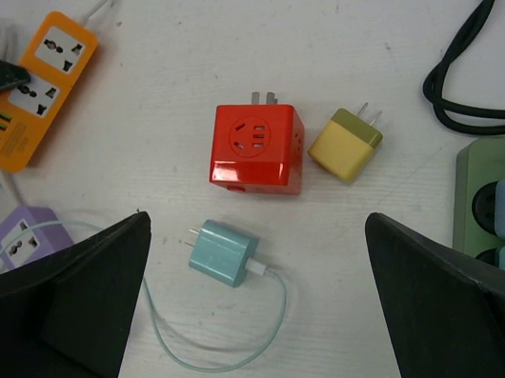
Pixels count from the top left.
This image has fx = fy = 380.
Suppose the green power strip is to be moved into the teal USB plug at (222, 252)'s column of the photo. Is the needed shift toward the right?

no

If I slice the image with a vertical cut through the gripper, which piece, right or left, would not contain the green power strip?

left

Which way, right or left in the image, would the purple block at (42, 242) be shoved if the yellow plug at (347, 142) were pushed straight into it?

left

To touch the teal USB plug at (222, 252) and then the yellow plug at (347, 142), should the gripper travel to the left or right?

right

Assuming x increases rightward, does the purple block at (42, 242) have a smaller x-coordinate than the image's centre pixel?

yes

